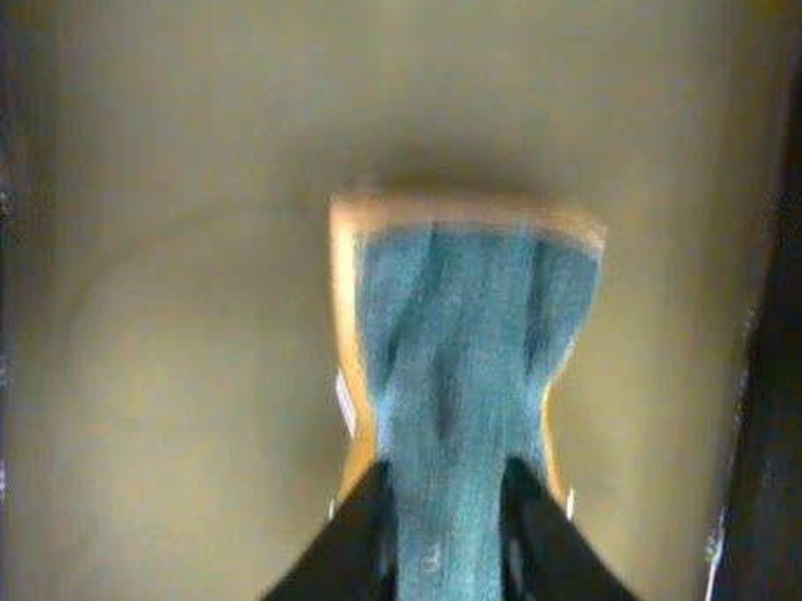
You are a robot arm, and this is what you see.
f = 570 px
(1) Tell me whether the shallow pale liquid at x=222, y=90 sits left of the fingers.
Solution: yes
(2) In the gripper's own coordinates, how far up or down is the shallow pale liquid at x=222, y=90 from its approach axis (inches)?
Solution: up by 2.2
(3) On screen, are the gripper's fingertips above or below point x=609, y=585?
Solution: above
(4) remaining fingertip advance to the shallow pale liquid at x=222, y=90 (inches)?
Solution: 2.3
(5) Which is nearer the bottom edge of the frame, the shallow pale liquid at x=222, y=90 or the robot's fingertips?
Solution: the robot's fingertips
